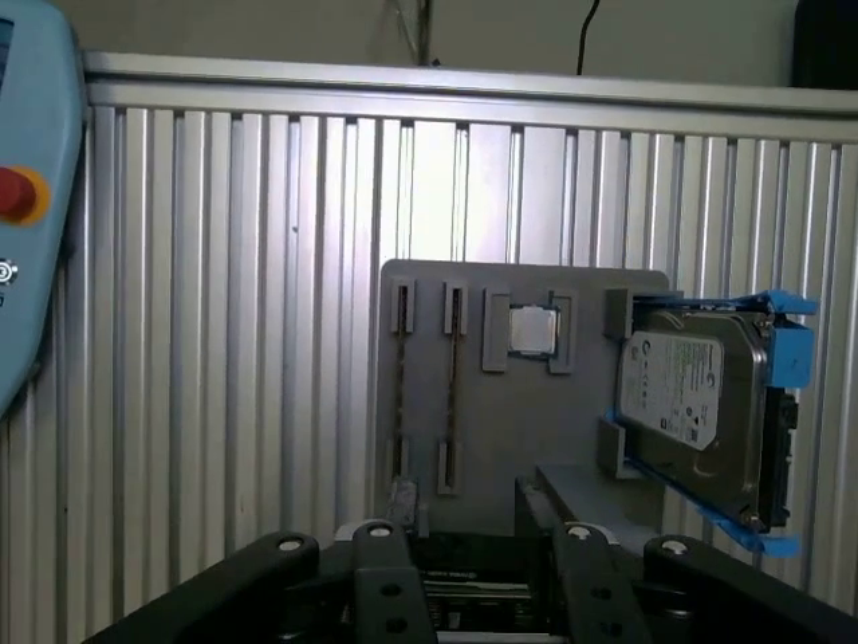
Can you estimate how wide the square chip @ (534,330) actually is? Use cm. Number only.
3.1
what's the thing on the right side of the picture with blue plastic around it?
A hard drive
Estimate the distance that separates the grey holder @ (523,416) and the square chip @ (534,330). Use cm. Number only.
6.2
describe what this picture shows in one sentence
A black gripper is over a grey fixture holding computer parts, including a processor, memory sticks and a hard drive, on a ribbed metal table with part of a light blue control pendant at the left.
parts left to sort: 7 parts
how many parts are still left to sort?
There are 7 parts left to sort.
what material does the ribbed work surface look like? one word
Metal
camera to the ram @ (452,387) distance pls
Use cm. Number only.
37.2
